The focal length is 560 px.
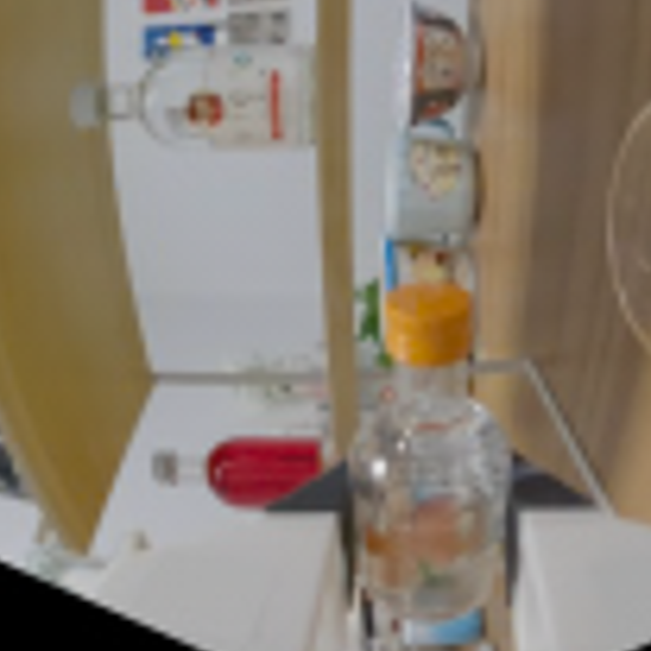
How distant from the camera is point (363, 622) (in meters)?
0.805

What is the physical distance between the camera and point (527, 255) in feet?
1.439

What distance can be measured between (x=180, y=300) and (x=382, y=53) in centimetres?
127.5

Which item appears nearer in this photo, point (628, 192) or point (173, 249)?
point (628, 192)

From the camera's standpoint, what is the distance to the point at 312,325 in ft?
6.783

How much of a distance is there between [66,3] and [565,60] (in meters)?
0.328

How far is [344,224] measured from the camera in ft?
0.586

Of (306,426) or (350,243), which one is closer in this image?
(350,243)

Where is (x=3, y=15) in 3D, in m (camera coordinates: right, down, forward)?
(-0.165, -0.133, 0.202)

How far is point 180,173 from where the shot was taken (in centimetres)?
205.5

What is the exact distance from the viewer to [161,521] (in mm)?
1265

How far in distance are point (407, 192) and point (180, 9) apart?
1.653m

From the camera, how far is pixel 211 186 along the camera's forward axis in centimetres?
207.4

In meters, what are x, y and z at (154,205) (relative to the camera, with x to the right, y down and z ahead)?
(-0.698, -0.449, 2.124)

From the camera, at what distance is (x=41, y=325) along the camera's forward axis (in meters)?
0.277

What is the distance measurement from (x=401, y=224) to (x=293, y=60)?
0.431 m

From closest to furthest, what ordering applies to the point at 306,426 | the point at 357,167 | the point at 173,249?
the point at 306,426, the point at 357,167, the point at 173,249

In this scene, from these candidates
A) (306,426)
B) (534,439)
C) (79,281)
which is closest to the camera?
(79,281)

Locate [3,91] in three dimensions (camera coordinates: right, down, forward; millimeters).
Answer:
(-163, -100, 219)

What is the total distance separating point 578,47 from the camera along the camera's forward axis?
28.8 cm

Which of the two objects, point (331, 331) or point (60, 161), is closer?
point (331, 331)

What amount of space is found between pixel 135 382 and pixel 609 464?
1.114 feet

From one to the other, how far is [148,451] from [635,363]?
1432 millimetres
